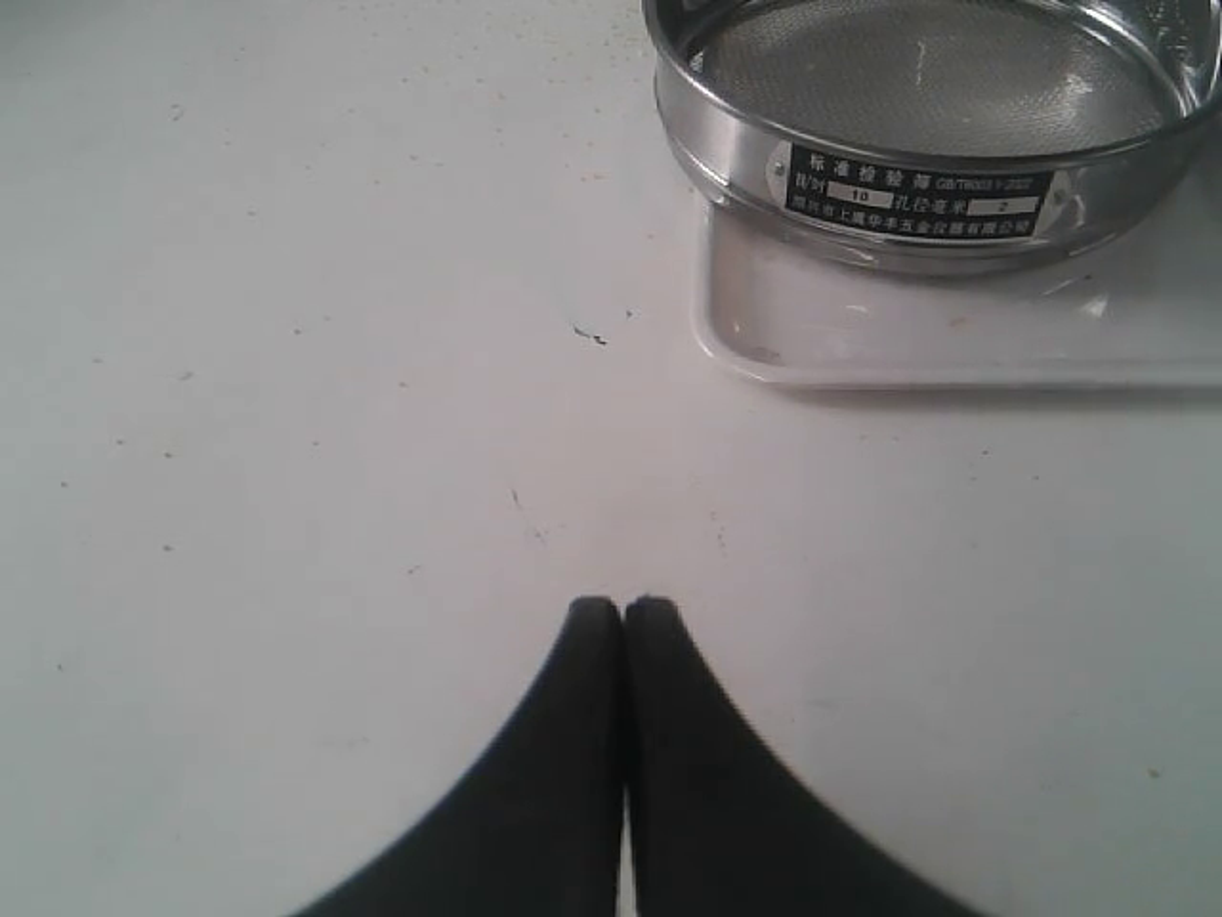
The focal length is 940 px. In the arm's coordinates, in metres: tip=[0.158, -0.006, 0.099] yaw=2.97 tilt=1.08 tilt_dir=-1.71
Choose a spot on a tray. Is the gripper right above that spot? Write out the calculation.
Tray: at (917, 342)
Going straight down, the gripper lands at: (638, 897)
Gap right in the image ≈ 0.091 m
Gap up in the image ≈ 0.160 m
Image right, in the arm's axes = (cos(yaw), sin(yaw)) = (cos(2.97), sin(2.97)) = (-0.985, 0.171)
Image up, in the arm's axes = (-sin(yaw), cos(yaw)) = (-0.171, -0.985)
Move = gap right * image right + gap up * image up = 0.091 * (-0.985, 0.171) + 0.160 * (-0.171, -0.985) = (-0.117, -0.142) m
Target = tip + move = (0.158, -0.006) + (-0.117, -0.142) = (0.041, -0.148) m
Distance to move = sqrt((-0.117)^2 + (-0.142)^2) = 0.184 m
Lined up (within 0.02 m)? 0.184 >= 0.02, so no
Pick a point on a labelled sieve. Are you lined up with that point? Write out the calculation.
Labelled sieve: at (915, 191)
Going straight down, the gripper lands at: (638, 897)
Gap right in the image ≈ 0.070 m
Gap up in the image ≈ 0.133 m
Image right, in the arm's axes = (cos(yaw), sin(yaw)) = (cos(2.97), sin(2.97)) = (-0.985, 0.171)
Image up, in the arm's axes = (-sin(yaw), cos(yaw)) = (-0.171, -0.985)
Move = gap right * image right + gap up * image up = 0.070 * (-0.985, 0.171) + 0.133 * (-0.171, -0.985) = (-0.092, -0.119) m
Target = tip + move = (0.158, -0.006) + (-0.092, -0.119) = (0.066, -0.125) m
Distance to move = sqrt((-0.092)^2 + (-0.119)^2) = 0.150 m
Lined up (within 0.02 m)? 0.150 >= 0.02, so no
